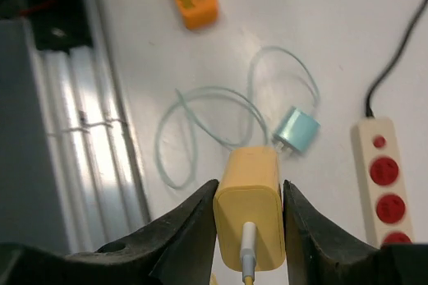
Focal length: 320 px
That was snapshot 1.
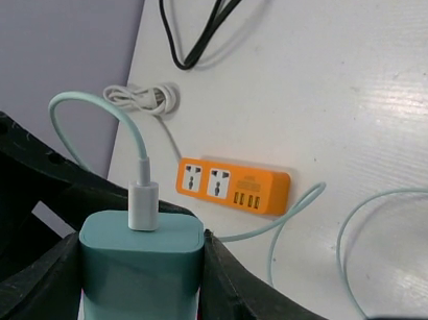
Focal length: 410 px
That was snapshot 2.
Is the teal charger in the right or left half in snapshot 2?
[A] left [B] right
[A] left
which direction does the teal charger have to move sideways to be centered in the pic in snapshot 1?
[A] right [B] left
[B] left
